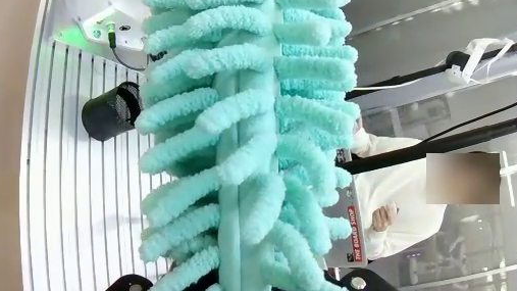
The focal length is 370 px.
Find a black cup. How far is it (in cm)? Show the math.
Pixel: (110, 114)
Opposite edges: (104, 93), (125, 132)
Apparent size = √((125 - 104)² + (132 - 93)²) = 44 px
Real size ≈ 7.7 cm
Depth = focal length × real size / apparent size = 370 × 7.7 / 44 = 64.8 cm
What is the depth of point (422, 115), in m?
2.347
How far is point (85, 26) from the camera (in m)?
0.651
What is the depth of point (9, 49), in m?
0.394
